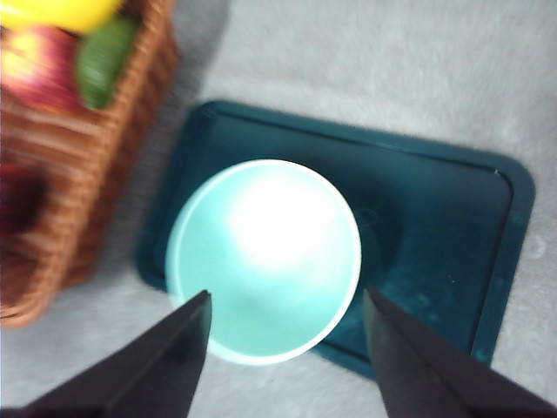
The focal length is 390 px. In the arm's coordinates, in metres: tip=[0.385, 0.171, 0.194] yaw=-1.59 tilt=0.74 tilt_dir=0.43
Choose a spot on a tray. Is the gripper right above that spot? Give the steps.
Tray: pixel (435, 226)
Spot straight below the gripper: (353, 311)
Offset right in the image: about 0.047 m
Offset up in the image: about 0.057 m
Image right, in the arm's axes = (cos(yaw), sin(yaw)) = (cos(-1.59), sin(-1.59)) = (-0.019, -1.000)
Image up, in the arm's axes = (-sin(yaw), cos(yaw)) = (1.000, -0.019)
Move = offset right * image right + offset up * image up = 0.047 * (-0.019, -1.000) + 0.057 * (1.000, -0.019) = (0.056, -0.048) m
New position = tip + move = (0.385, 0.171) + (0.056, -0.048) = (0.441, 0.123) m
Distance to move = sqrt(0.056^2 + (-0.048)^2) = 0.074 m
Lined up (within 0.02 m)? 0.074 >= 0.02, so no
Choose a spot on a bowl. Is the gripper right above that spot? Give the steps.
Bowl: pixel (264, 259)
Spot straight below the gripper: (353, 311)
Offset right in the image: about -0.076 m
Offset up in the image: about 0.039 m
Image right, in the arm's axes = (cos(yaw), sin(yaw)) = (cos(-1.59), sin(-1.59)) = (-0.019, -1.000)
Image up, in the arm's axes = (-sin(yaw), cos(yaw)) = (1.000, -0.019)
Move = offset right * image right + offset up * image up = -0.076 * (-0.019, -1.000) + 0.039 * (1.000, -0.019) = (0.040, 0.075) m
New position = tip + move = (0.385, 0.171) + (0.040, 0.075) = (0.425, 0.246) m
Distance to move = sqrt(0.040^2 + 0.075^2) = 0.085 m
Lined up (within 0.02 m)? 0.085 >= 0.02, so no
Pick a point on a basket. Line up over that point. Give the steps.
Basket: pixel (88, 182)
Spot straight below the gripper: (353, 311)
Offset right in the image: about -0.184 m
Offset up in the image: about 0.088 m
Image right, in the arm's axes = (cos(yaw), sin(yaw)) = (cos(-1.59), sin(-1.59)) = (-0.019, -1.000)
Image up, in the arm's axes = (-sin(yaw), cos(yaw)) = (1.000, -0.019)
Move = offset right * image right + offset up * image up = -0.184 * (-0.019, -1.000) + 0.088 * (1.000, -0.019) = (0.091, 0.182) m
New position = tip + move = (0.385, 0.171) + (0.091, 0.182) = (0.476, 0.353) m
Distance to move = sqrt(0.091^2 + 0.182^2) = 0.203 m
Lined up before moving (within 0.02 m)? 0.203 >= 0.02, so no
